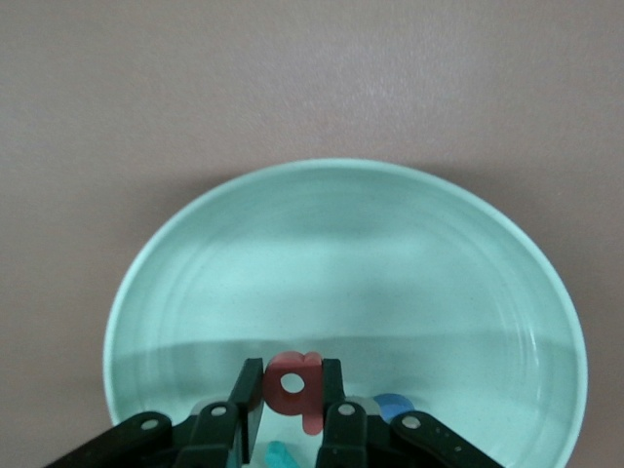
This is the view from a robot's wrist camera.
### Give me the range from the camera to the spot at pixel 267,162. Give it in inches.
6.2 in

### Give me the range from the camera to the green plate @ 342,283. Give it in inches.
6.5 in

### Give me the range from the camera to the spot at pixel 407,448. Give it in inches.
4.0 in

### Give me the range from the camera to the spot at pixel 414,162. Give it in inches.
6.1 in

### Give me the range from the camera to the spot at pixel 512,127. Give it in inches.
5.9 in

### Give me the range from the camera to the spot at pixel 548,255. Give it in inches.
6.3 in

